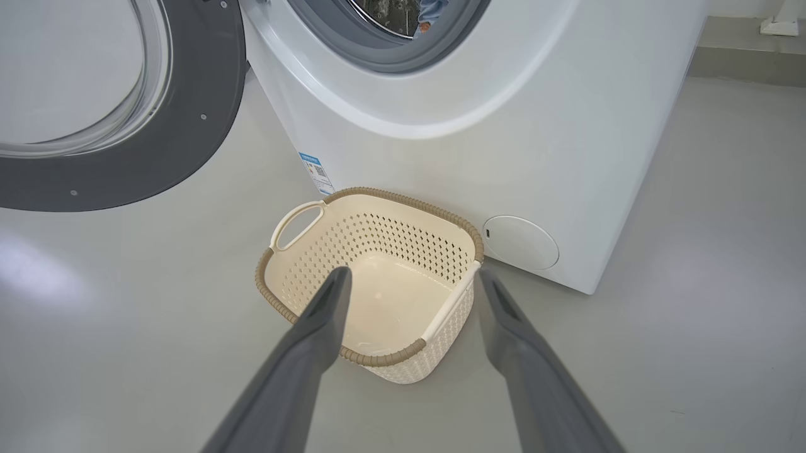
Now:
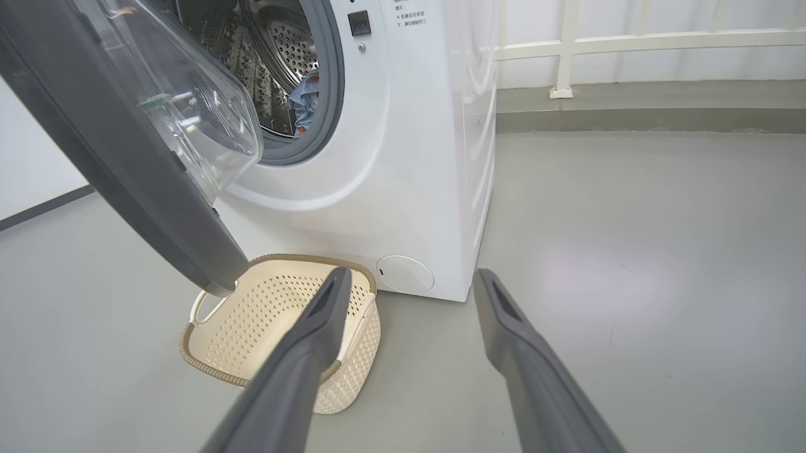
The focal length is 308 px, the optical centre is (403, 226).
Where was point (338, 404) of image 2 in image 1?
[408, 378]
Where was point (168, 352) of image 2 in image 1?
[253, 266]
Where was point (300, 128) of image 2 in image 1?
[423, 25]
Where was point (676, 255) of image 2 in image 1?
out of view
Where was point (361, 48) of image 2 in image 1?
out of view
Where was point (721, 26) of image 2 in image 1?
out of view
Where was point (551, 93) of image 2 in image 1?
[765, 26]
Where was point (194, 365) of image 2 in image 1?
[267, 297]
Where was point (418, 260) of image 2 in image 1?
[545, 230]
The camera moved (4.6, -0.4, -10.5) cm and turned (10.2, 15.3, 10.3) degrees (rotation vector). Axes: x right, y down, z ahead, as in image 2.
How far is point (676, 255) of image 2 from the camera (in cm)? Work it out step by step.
Same point in image 1: out of view, so can't triangulate
Depth ~ 54.7 cm
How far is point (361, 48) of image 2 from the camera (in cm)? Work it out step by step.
Same point in image 1: out of view, so can't triangulate
Depth ~ 32.3 cm
